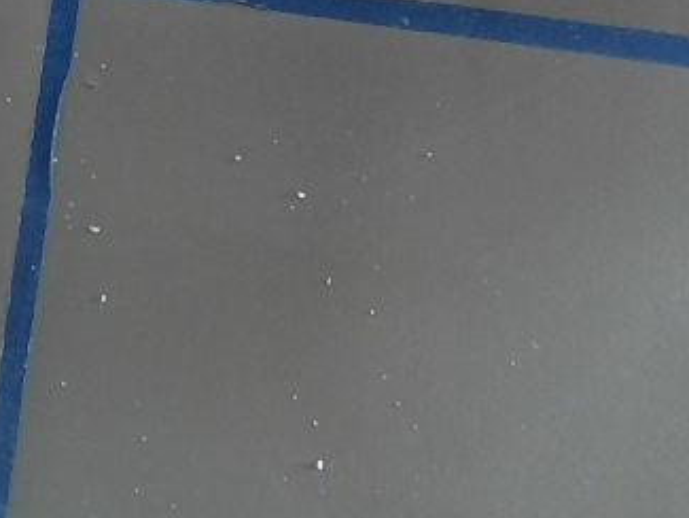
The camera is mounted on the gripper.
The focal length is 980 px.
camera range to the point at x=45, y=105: 32.0 cm
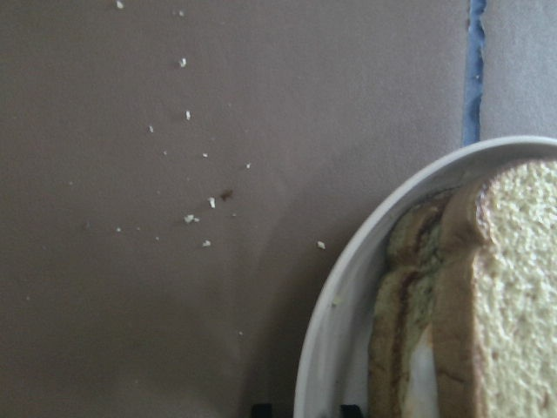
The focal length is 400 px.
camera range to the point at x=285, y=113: 16.1 cm
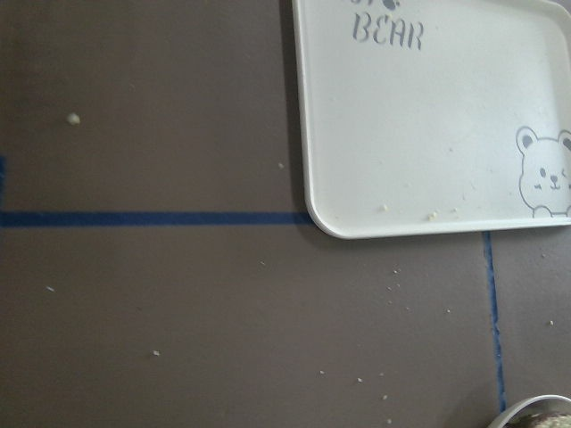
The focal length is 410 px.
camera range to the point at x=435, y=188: 38.3 cm
